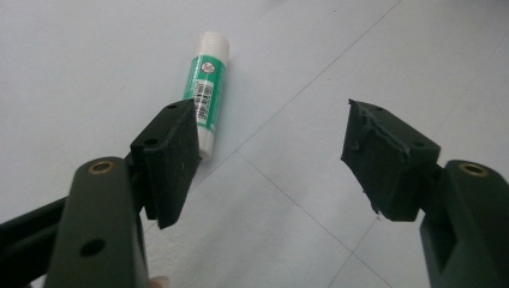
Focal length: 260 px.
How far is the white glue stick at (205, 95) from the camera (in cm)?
16.3
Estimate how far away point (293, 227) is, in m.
0.150
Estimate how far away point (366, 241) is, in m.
0.147
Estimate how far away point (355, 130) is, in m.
0.102
